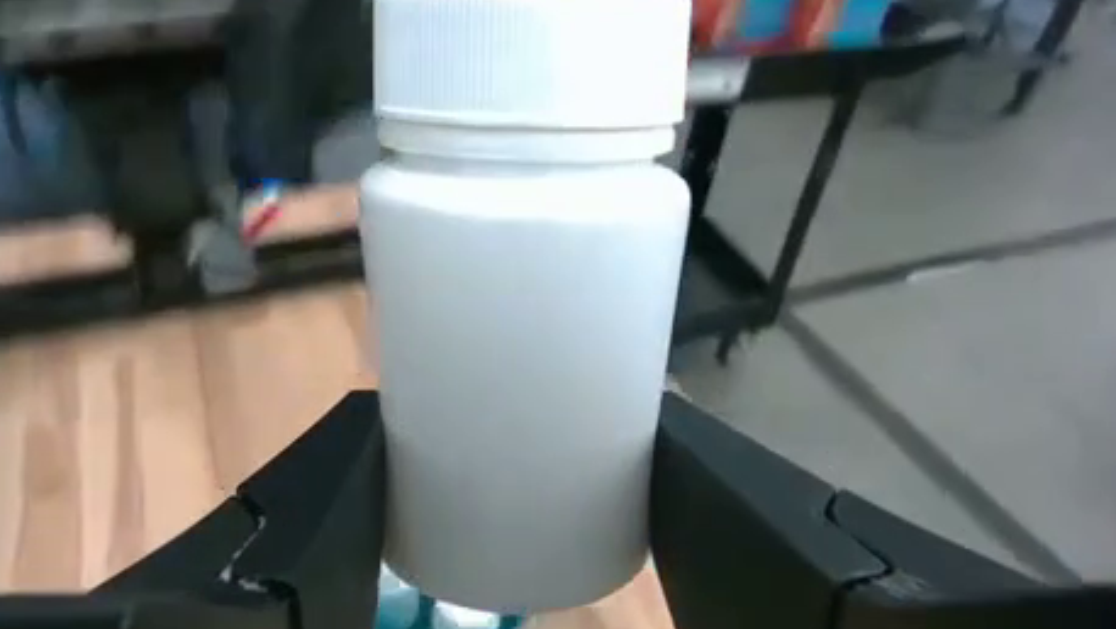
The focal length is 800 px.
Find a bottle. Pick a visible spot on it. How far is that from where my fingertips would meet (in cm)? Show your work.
Where the fingertips would meet: at (530, 435), depth: about 10.9 cm
Bottle: at (525, 210), depth: about 7.8 cm
Ahead = object depth - fingertip depth = 7.8 - 10.9 = -3.1 cm
Right of the fingertips: about -0.3 cm
Down from the fingertips: about -2.7 cm
Total distance = sqrt(ahead^2 + right^2 + down^2) = sqrt((-3.1)^2 + (-0.3)^2 + (-2.7)^2) = 4.1 cm
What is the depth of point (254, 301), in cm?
78.6
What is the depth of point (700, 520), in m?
0.084
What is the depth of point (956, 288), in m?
2.341
